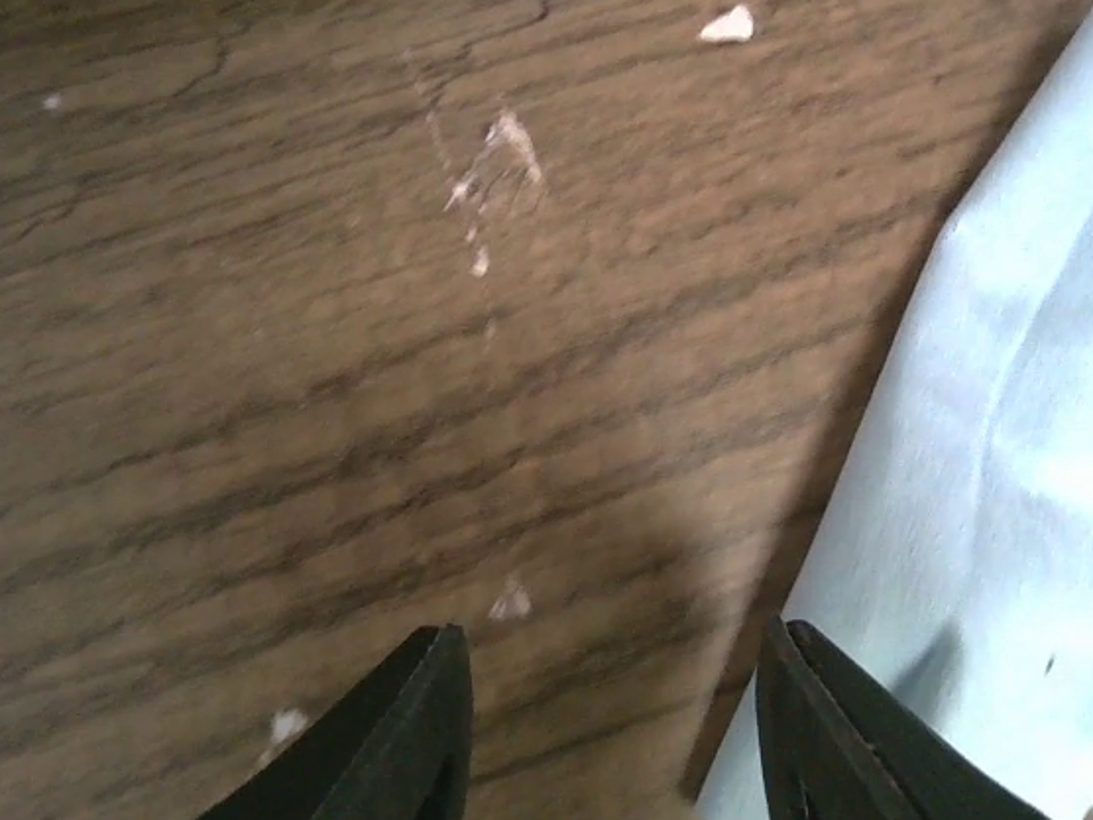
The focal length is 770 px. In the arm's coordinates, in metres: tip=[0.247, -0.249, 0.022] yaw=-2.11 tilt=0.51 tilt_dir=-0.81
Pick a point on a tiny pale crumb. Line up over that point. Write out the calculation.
Tiny pale crumb: at (732, 28)
Spot straight below the gripper: (602, 640)
Error right in the picture ≈ 0.020 m
Error up in the picture ≈ 0.089 m
Picture right, in the arm's axes = (cos(yaw), sin(yaw)) = (cos(-2.11), sin(-2.11)) = (-0.513, -0.858)
Picture up, in the arm's axes = (-sin(yaw), cos(yaw)) = (0.858, -0.513)
Move = error right × picture right + error up × picture up = 0.020 × (-0.513, -0.858) + 0.089 × (0.858, -0.513) = (0.066, -0.063) m
New position = tip + move = (0.247, -0.249) + (0.066, -0.063) = (0.313, -0.312) m
Length of the move = √(0.066² + (-0.063)²) = 0.091 m
Lined up before the move (within 0.02 m)? 0.091 ≥ 0.02, so no
